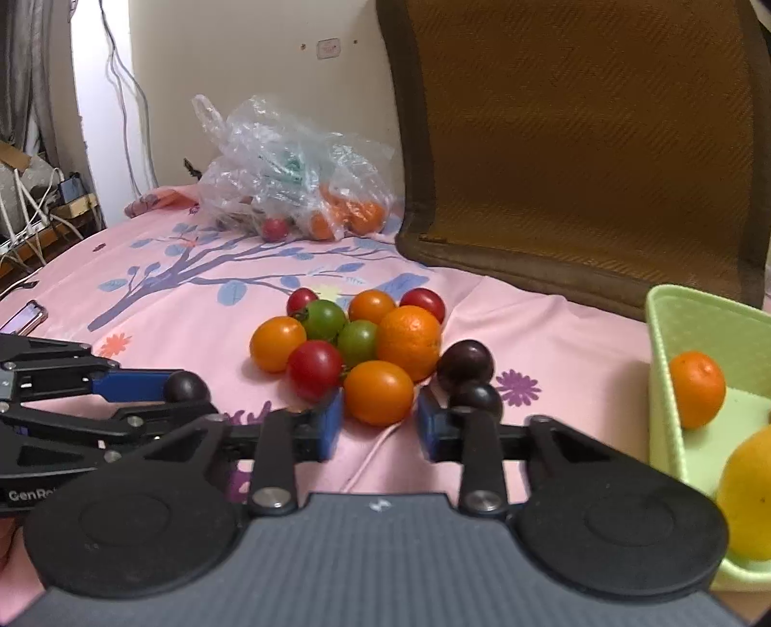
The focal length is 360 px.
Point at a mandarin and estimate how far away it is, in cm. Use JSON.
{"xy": [410, 340], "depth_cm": 17.4}
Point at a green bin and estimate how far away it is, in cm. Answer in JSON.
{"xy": [675, 338], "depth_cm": 16.0}
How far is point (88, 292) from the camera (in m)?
0.318
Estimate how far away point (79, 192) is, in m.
0.578
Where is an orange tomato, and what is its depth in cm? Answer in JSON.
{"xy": [378, 391], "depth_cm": 15.2}
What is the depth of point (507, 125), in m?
0.284
